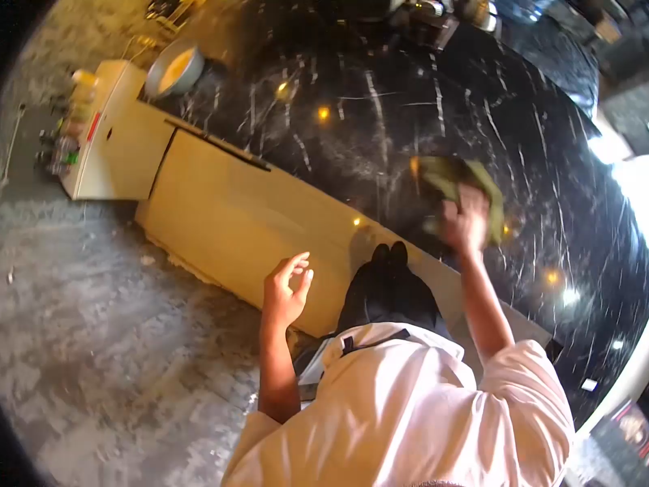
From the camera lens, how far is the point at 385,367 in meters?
0.340

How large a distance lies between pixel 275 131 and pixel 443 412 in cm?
71.1

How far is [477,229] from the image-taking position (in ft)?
1.691

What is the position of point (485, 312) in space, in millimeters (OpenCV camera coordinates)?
(312, 136, 400)

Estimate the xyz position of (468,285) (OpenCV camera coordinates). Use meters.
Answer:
(0.305, 0.090, 0.465)

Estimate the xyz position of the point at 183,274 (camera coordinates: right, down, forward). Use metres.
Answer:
(-1.081, 0.225, 1.678)

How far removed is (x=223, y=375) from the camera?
0.986 metres

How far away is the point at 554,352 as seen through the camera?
53.0 centimetres

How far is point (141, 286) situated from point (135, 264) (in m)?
0.304

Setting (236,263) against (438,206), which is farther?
(236,263)

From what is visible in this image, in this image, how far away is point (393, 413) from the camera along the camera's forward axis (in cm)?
22.5

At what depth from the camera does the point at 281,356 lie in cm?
41.9

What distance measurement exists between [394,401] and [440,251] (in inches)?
16.05

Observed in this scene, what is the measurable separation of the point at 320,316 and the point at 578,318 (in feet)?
4.775

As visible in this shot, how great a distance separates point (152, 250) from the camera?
1.800 metres

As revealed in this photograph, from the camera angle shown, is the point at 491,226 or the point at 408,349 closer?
the point at 408,349

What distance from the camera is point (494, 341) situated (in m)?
0.354

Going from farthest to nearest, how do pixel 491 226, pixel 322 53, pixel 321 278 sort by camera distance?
1. pixel 321 278
2. pixel 322 53
3. pixel 491 226

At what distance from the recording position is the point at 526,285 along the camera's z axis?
0.530m

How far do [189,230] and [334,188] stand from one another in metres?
1.718

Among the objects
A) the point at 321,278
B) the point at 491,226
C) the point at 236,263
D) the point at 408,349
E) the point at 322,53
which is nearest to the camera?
the point at 408,349

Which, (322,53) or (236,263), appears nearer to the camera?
(322,53)

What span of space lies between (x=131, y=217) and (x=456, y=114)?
2.596m
